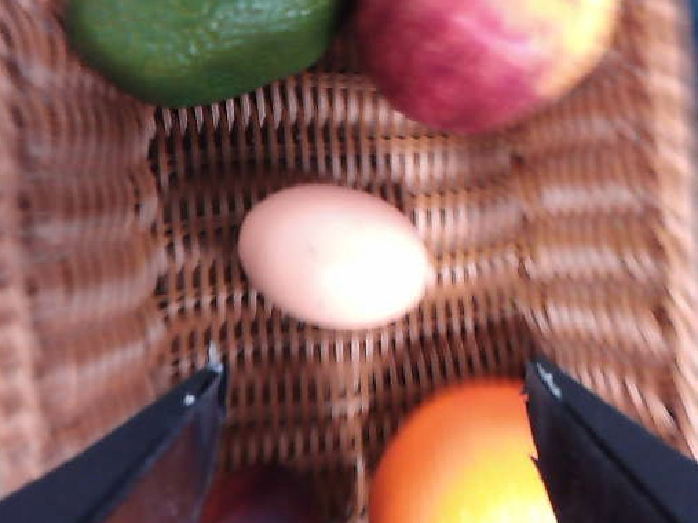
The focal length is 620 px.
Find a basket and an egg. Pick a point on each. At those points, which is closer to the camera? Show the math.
Basket: at (559, 222), depth ≈ 21.9 cm
Egg: at (332, 253), depth ≈ 18.2 cm
Depths: 18.2 < 21.9
Closer: egg
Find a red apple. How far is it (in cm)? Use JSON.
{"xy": [489, 10], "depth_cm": 15.8}
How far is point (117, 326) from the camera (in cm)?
19.0
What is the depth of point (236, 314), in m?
0.216
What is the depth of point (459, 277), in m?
0.230
